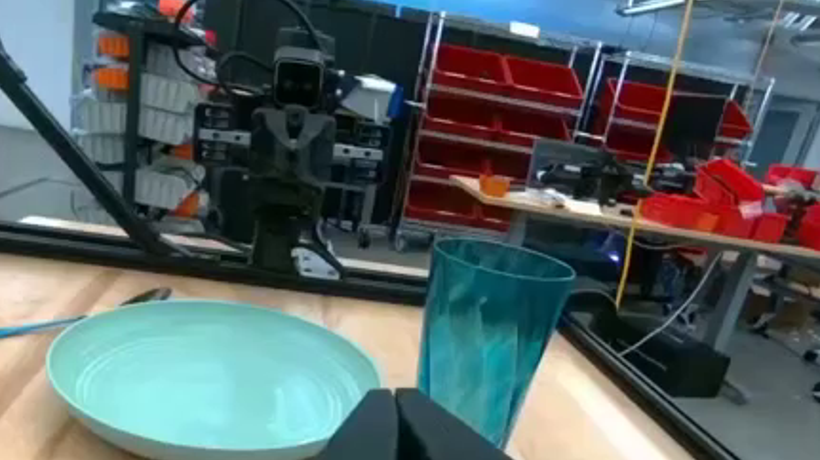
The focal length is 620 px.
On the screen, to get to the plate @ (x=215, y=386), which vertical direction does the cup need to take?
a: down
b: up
a
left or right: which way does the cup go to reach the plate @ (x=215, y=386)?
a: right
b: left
b
